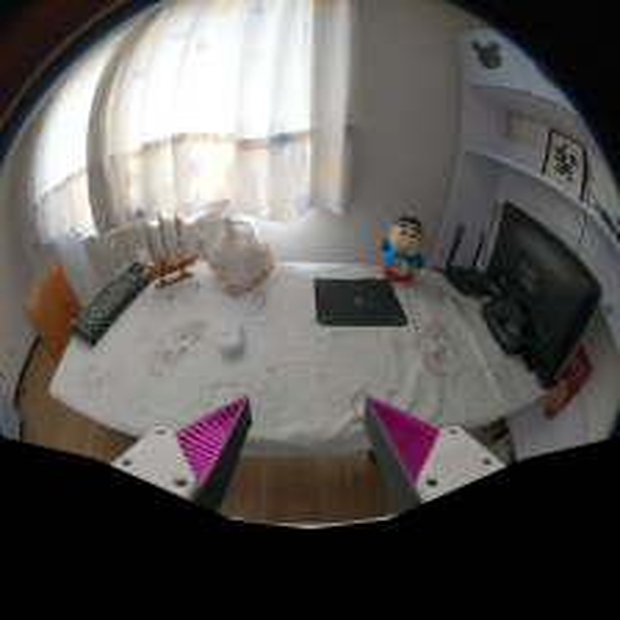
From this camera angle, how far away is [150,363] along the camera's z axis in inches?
17.60

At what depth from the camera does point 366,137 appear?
28.22 inches

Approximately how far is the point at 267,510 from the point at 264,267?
3.475 ft

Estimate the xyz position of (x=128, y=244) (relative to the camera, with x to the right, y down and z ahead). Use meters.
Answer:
(-0.833, -0.294, 0.845)

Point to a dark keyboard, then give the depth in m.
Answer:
(109, 303), 0.517 m

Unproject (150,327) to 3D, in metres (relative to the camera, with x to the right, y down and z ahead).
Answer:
(-0.413, 0.049, 0.528)

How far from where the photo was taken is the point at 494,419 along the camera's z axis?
0.410m

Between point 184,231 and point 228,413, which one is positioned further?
point 184,231

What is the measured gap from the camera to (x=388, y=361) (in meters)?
0.525

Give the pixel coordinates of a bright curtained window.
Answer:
[236, 112]

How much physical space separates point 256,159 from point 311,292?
1.647 feet

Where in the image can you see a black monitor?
(535, 286)

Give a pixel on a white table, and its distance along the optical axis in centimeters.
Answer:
(305, 375), 48.4 centimeters

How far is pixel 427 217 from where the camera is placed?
0.923 metres

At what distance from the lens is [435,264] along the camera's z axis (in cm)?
105.5

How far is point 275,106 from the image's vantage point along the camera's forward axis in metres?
0.562

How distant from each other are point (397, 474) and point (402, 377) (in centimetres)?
45.2

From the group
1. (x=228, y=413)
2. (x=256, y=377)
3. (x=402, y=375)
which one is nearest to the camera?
(x=228, y=413)

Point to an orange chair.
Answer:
(53,297)

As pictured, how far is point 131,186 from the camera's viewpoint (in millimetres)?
736

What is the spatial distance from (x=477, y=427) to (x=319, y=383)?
40.2cm

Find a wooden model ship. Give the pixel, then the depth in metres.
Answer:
(172, 264), 0.643 metres

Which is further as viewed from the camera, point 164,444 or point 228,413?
point 228,413
